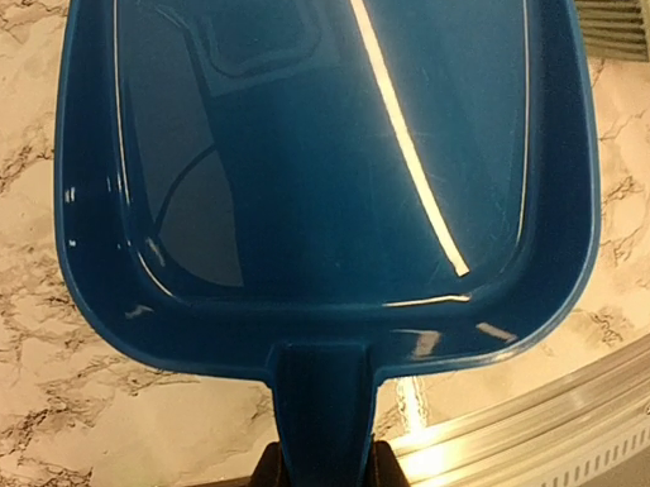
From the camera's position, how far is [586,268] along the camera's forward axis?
7.6 centimetres

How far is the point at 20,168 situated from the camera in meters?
0.208

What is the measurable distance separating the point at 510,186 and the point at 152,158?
3.42 inches

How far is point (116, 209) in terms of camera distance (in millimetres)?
96

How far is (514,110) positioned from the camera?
0.094 meters

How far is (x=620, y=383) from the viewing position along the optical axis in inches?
10.44

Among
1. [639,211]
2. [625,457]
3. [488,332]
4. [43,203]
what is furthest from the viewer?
[625,457]

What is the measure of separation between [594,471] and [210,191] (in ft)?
1.235

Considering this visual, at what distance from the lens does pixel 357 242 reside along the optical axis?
0.098 m

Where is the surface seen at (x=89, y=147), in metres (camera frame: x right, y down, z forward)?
(-0.055, -0.022, 0.087)

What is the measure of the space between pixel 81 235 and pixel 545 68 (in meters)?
0.116

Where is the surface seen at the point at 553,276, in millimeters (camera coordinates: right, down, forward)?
(50, 7, 85)

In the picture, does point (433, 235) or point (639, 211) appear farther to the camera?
point (639, 211)

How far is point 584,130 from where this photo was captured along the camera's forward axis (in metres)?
0.078

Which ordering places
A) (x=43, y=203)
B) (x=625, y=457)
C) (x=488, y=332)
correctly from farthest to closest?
(x=625, y=457) → (x=43, y=203) → (x=488, y=332)

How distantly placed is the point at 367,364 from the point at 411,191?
0.041 meters

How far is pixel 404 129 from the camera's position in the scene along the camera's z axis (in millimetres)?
96

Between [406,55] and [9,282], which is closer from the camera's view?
[406,55]

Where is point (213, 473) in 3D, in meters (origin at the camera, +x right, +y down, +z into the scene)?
(-0.075, 0.154, 0.252)

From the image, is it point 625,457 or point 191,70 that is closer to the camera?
point 191,70

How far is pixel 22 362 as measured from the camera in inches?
8.95

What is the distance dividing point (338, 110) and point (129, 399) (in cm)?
22.7

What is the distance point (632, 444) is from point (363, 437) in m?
0.357
